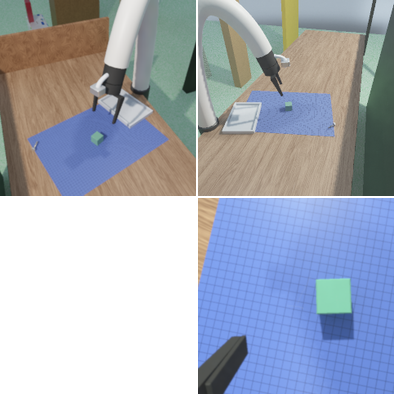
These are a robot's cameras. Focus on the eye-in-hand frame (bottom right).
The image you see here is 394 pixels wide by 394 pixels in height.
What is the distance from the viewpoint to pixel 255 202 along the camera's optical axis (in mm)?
247

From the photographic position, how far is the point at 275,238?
24.2 centimetres

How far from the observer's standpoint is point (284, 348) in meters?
0.237

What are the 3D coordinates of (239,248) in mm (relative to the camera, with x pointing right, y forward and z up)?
(-61, 248, 53)

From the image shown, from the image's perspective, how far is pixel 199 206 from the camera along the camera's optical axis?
0.259 meters

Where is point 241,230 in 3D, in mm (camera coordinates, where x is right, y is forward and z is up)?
(-60, 249, 74)

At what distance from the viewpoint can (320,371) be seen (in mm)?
230

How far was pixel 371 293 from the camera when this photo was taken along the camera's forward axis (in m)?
0.222

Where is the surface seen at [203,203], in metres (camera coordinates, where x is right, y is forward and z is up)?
(-0.105, 0.258, 0.106)

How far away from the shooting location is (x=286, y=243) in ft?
0.786

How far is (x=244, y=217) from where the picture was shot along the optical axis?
0.248m

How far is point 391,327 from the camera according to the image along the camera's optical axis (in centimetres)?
21.8
